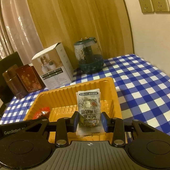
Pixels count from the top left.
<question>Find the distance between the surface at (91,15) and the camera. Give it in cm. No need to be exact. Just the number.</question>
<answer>42</answer>
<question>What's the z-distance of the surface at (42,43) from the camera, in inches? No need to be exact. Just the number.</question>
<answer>19</answer>
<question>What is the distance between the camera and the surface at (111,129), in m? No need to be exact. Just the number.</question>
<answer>0.09</answer>
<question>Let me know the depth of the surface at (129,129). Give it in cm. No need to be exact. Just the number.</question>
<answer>7</answer>
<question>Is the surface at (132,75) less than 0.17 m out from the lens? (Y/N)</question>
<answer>N.</answer>
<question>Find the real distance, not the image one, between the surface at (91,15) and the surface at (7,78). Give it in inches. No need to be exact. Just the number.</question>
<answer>23</answer>
